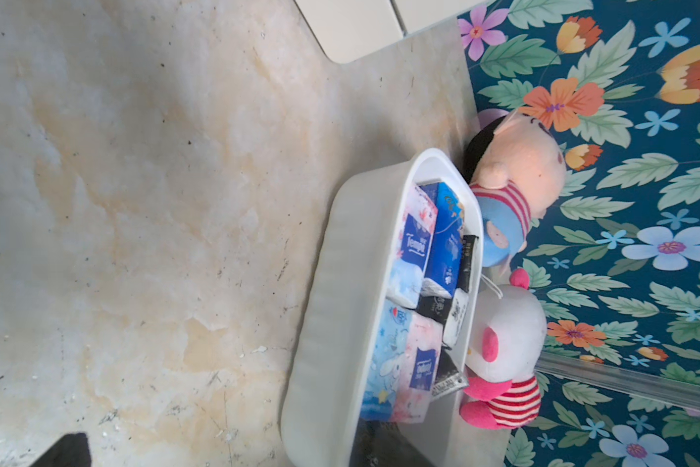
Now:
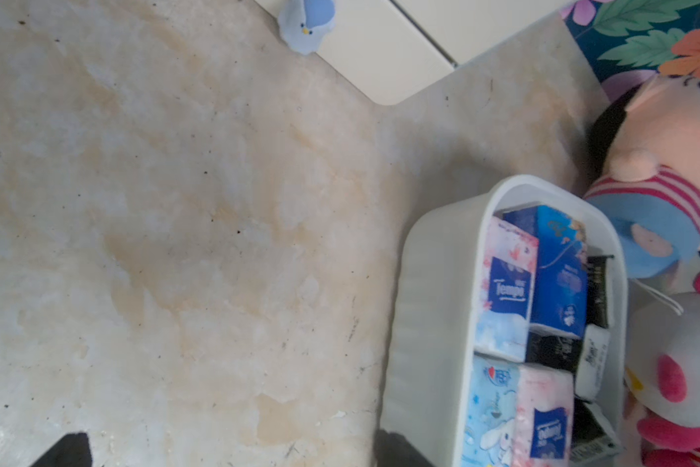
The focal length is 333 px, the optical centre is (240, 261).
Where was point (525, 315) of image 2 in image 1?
[423, 268]
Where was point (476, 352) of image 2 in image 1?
[387, 293]
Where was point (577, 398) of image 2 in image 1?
[443, 345]
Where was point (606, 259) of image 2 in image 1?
[474, 238]
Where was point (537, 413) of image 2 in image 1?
[419, 352]
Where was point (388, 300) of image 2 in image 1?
[314, 249]
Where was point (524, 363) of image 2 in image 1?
[415, 310]
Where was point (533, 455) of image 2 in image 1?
[411, 385]
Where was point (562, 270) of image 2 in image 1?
[449, 238]
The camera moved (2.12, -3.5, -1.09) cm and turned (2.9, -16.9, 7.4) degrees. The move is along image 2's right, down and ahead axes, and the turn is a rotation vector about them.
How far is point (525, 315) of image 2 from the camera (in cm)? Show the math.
In image 1: (423, 268)
Lens distortion: small
Corrected for the turn = (423, 268) rotated by (-2.9, 16.9, -7.4) degrees = (581, 252)
Shift in y = 252 - 315 = -63 px
Pixels from centre = 252 - 261 = -9 px
Depth = (focal length * move down - pixels from centre * move ahead) / shift = (333 * (-3.5) - (-9) * (-1.09)) / (-63) = (-1165.5 - 9.81) / (-63) = -1175.31 / (-63) = 18.7 cm
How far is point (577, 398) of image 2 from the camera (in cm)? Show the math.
In image 1: (443, 345)
Lens distortion: small, but non-square pixels can throw off triangulation
Depth by eye: about 21.6 cm
